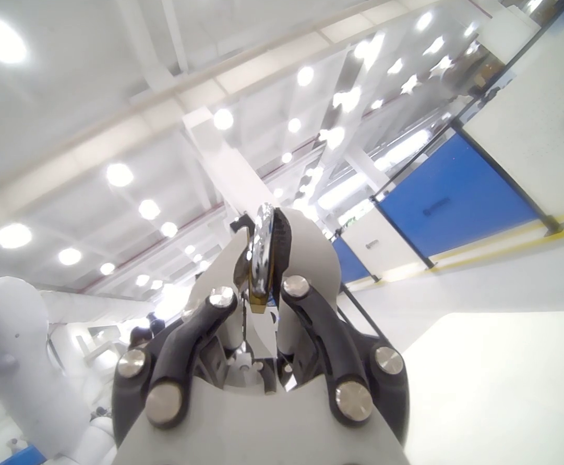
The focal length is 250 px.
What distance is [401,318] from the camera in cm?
254.6

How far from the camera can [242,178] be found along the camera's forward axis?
11.644 ft

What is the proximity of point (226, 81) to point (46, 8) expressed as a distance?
2122mm

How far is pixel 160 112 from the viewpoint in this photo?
11.011ft

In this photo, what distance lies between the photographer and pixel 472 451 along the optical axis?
303 mm

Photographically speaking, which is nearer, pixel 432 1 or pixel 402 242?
pixel 402 242

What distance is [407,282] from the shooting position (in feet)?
10.703

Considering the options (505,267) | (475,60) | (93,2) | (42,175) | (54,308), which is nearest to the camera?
(505,267)

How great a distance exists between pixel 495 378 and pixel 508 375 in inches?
0.80

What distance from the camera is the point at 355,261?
13.958 feet

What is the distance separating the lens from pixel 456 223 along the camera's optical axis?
253.0 cm

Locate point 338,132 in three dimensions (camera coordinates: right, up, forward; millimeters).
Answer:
(1425, 2549, 6379)

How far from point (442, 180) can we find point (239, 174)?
8.002 ft

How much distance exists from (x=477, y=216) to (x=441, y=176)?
0.483 meters

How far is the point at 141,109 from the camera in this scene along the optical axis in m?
3.297

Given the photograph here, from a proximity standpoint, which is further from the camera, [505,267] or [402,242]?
[402,242]

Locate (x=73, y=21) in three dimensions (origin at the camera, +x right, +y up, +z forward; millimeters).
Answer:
(-2180, 2219, 2287)

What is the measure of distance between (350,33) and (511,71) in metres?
3.372

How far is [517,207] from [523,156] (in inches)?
17.55

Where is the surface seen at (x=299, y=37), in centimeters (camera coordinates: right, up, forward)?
(27.2, 308.6, 386.3)

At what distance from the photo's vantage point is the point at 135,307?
7170 mm

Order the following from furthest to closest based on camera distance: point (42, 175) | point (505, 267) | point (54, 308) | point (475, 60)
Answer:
point (475, 60) → point (54, 308) → point (42, 175) → point (505, 267)

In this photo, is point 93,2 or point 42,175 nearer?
point 93,2
